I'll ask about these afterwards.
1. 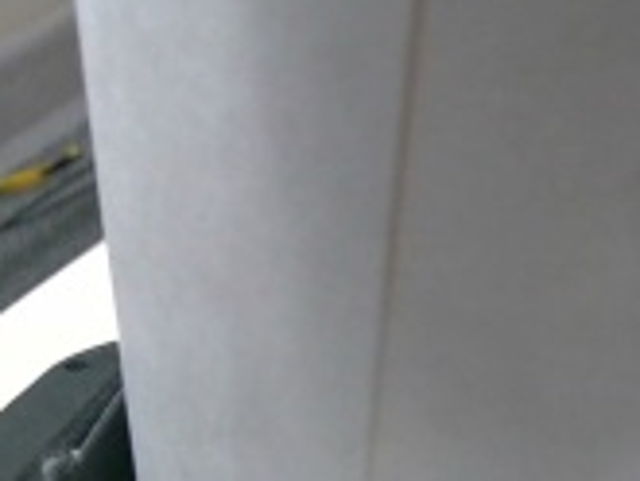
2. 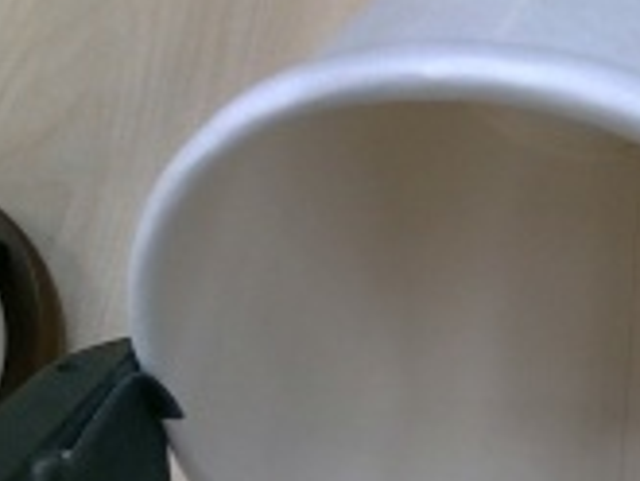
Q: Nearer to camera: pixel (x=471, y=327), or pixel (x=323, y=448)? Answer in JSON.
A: {"result": "pixel (x=323, y=448)"}
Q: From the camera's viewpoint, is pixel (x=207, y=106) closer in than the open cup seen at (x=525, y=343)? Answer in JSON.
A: {"result": false}
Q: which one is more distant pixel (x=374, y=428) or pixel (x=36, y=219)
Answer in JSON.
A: {"result": "pixel (x=36, y=219)"}
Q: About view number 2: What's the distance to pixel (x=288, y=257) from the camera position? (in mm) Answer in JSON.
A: {"result_mm": 99}
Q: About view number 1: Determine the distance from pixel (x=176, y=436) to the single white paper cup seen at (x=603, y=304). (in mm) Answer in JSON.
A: {"result_mm": 33}
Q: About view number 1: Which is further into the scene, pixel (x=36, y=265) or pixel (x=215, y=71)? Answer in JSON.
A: {"result": "pixel (x=36, y=265)"}
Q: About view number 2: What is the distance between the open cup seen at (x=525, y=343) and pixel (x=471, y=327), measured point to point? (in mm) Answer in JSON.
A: {"result_mm": 9}
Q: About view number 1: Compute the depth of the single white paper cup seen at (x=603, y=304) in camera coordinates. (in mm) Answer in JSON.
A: {"result_mm": 45}
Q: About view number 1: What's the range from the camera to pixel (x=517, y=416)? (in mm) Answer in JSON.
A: {"result_mm": 49}
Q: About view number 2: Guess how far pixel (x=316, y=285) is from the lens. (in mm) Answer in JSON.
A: {"result_mm": 104}
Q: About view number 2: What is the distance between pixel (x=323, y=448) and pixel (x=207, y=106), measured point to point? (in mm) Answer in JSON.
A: {"result_mm": 178}
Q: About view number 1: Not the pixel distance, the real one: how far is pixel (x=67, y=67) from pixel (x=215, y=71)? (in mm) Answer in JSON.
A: {"result_mm": 2150}
